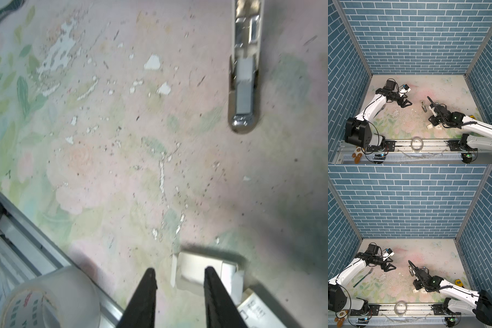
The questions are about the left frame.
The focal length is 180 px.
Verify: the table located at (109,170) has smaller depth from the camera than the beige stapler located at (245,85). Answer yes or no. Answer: no
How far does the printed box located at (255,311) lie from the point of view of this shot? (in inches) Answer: 5.7 inches or so.
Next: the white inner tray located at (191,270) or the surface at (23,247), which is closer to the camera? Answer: The white inner tray located at (191,270).
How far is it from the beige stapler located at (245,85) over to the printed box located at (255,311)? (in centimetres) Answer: Roughly 18.2 centimetres in a straight line.
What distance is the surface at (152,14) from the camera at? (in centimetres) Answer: The surface at (152,14) sits about 23.1 centimetres away.
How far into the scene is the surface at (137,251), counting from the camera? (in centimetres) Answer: About 20.7 centimetres from the camera.
